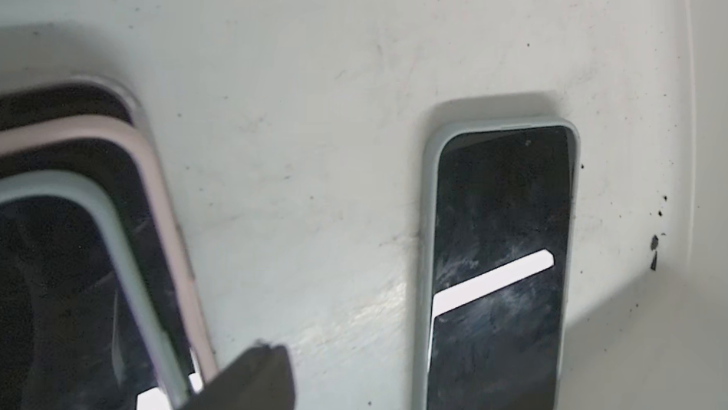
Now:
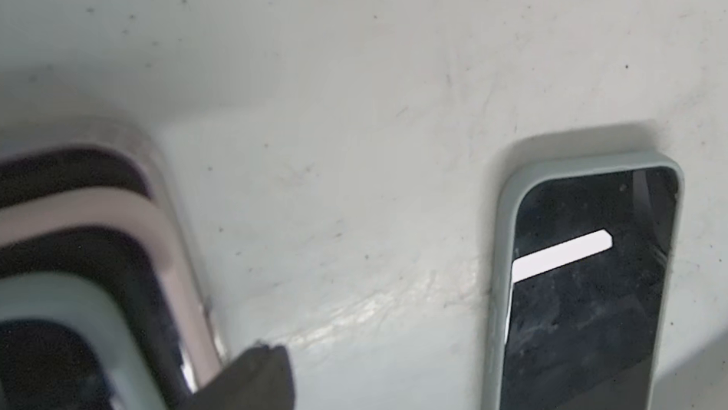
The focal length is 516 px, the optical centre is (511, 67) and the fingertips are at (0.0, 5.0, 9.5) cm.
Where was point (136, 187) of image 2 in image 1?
[124, 118]
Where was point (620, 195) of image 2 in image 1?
[526, 149]
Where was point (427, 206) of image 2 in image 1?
[363, 155]
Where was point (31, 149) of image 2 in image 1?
[39, 84]
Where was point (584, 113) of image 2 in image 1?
[494, 82]
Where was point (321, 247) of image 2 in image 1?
[272, 187]
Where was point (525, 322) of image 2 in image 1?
[449, 258]
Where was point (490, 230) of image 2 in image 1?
[418, 178]
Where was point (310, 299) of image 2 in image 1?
[262, 232]
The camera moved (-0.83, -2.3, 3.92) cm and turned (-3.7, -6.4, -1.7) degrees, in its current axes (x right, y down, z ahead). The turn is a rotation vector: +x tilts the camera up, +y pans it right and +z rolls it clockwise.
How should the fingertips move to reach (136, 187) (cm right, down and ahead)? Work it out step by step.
Same point in image 1: (124, 118)
Lens distortion: small
Corrected for the turn = (124, 118) rotated by (3.7, 6.4, 1.7) degrees = (208, 72)
Disparity in y = 72 - 187 = -115 px
Pixels from centre = 72 - 67 = 5 px
Depth = (focal length * move down - pixels from centre * move ahead) / disparity = (516 * (-2.3) - 5 * 3.92) / (-115) = (-1186.8 - 19.6) / (-115) = -1206.4 / (-115) = 10.5 cm
Right of the camera ~ -7.7 cm
Down from the camera ~ 2.3 cm
Offset = (right, down, depth) - fingertips = (-7.7, 2.3, 10.5) - (0.0, 5.0, 9.5) = (-7.7, -2.7, 1.0) cm
Between the fingers? no
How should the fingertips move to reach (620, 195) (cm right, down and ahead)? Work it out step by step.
Same point in image 1: (526, 149)
Lens distortion: small
Corrected for the turn = (526, 149) rotated by (3.7, 6.4, 1.7) degrees = (582, 117)
Disparity in y = 117 - 195 = -78 px
Pixels from centre = 117 - 67 = 50 px
Depth = (focal length * move down - pixels from centre * move ahead) / disparity = (516 * (-2.3) - 50 * 3.92) / (-78) = (-1186.8 - 196) / (-78) = -1382.8 / (-78) = 17.7 cm
Right of the camera ~ 3.7 cm
Down from the camera ~ 4.1 cm
Offset = (right, down, depth) - fingertips = (3.7, 4.1, 17.7) - (0.0, 5.0, 9.5) = (3.7, -0.9, 8.2) cm
Between the fingers? no
